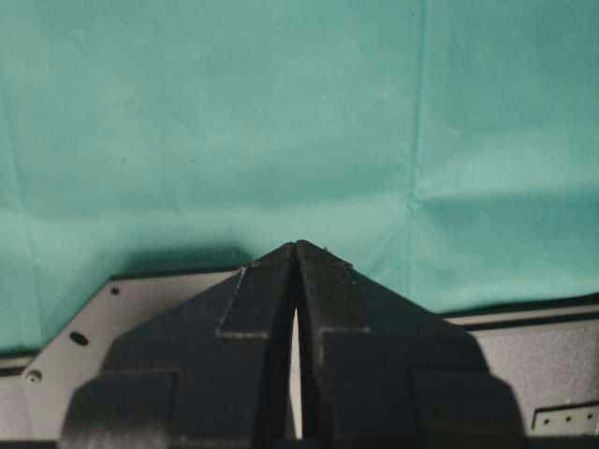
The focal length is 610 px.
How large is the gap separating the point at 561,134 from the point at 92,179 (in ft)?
0.89

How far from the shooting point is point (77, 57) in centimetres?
30.9

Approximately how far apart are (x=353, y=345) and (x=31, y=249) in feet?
1.00

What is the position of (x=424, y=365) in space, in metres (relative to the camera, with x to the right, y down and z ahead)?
(0.017, 0.017, 0.078)

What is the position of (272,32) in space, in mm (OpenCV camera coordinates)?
(-12, -104, 316)

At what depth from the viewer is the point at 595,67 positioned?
1.133ft

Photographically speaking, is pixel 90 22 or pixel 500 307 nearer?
pixel 90 22

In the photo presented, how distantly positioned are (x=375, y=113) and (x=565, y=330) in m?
0.21

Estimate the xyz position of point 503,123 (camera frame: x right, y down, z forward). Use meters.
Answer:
(0.120, -0.063, 0.351)

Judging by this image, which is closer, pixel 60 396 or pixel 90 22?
pixel 90 22

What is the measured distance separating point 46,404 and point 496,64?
323 mm

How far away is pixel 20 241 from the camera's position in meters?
0.34

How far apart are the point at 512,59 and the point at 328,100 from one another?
0.10 metres

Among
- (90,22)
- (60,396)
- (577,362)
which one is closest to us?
(90,22)

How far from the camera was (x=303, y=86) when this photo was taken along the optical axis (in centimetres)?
32.9

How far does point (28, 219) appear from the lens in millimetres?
337

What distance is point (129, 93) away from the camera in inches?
12.53

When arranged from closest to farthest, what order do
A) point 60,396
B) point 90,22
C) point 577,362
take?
point 90,22, point 60,396, point 577,362

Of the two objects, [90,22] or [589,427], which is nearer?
[90,22]

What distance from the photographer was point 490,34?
0.33 meters

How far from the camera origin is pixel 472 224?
373 millimetres

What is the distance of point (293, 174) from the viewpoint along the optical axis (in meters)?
0.35

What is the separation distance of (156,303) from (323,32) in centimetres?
17.3
